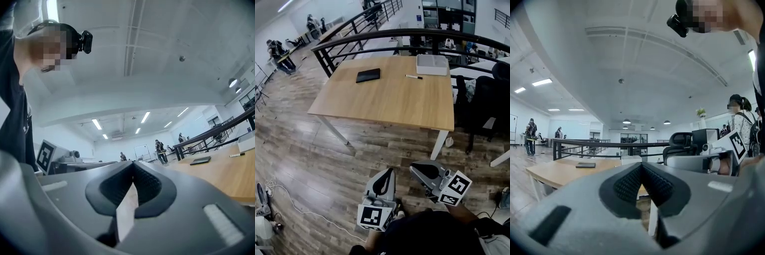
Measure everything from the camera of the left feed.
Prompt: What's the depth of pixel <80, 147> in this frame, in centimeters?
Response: It's about 441.6 centimeters away.

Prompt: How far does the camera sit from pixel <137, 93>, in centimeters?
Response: 202.0 centimeters or so.

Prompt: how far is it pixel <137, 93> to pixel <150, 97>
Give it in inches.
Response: The distance is about 15.0 inches.

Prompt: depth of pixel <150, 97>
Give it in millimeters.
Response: It's roughly 2015 millimeters from the lens.

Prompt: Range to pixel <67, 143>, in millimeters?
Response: That's 3364 millimeters.

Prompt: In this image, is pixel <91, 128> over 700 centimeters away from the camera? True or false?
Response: false

